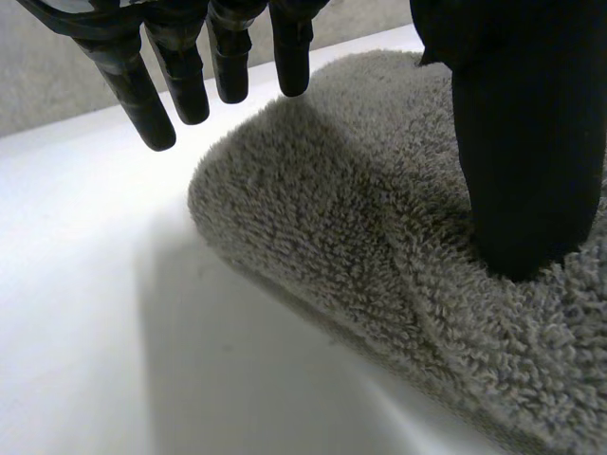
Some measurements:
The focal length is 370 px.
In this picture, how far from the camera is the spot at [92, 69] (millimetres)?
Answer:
545 millimetres, roughly.
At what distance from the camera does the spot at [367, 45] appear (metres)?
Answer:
It's about 0.634 metres away.
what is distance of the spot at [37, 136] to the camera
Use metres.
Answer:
Depth: 0.509 metres.
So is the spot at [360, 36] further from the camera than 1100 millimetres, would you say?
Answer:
no
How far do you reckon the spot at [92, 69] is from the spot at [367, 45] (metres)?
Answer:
I get 0.437 metres.
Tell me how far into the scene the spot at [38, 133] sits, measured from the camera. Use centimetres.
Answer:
It's 51.9 centimetres away.
